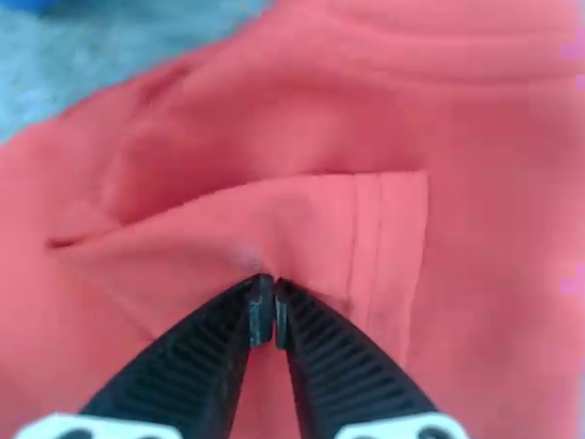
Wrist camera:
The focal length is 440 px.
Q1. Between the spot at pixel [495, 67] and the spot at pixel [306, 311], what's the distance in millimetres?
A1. 83 mm

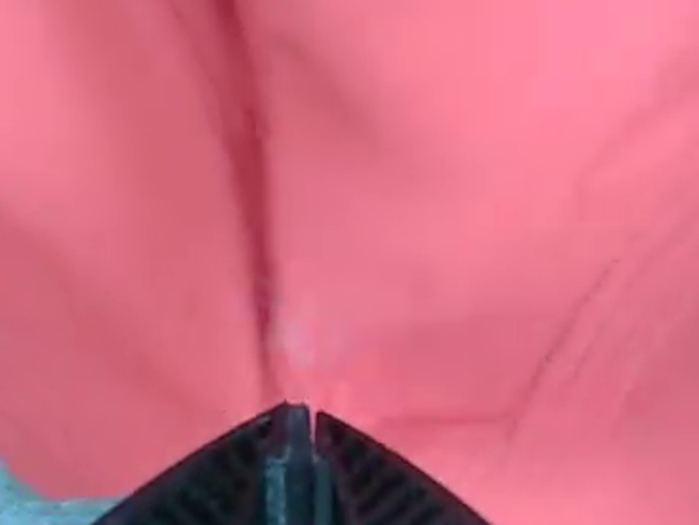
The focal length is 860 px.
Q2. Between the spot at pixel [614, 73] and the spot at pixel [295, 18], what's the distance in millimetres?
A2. 50 mm

